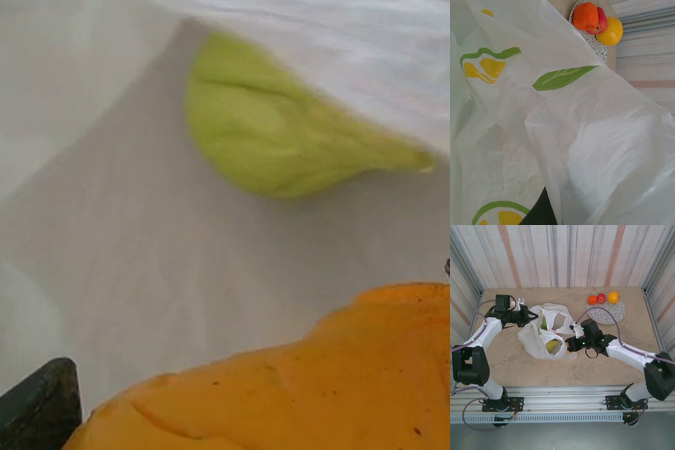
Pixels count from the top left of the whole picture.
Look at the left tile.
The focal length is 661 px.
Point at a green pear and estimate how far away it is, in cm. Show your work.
Pixel: (282, 133)
Opposite edges: (264, 194), (324, 96)
Size in the image = √((324 − 264)² + (194 − 96)²) = 115 px
Actual size ≈ 3.7 cm
Depth = focal length × actual size ÷ size in the image = 661 × 3.7 ÷ 115 = 21.3 cm
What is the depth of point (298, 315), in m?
0.238
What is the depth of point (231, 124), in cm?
20.3
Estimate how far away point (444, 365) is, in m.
0.090
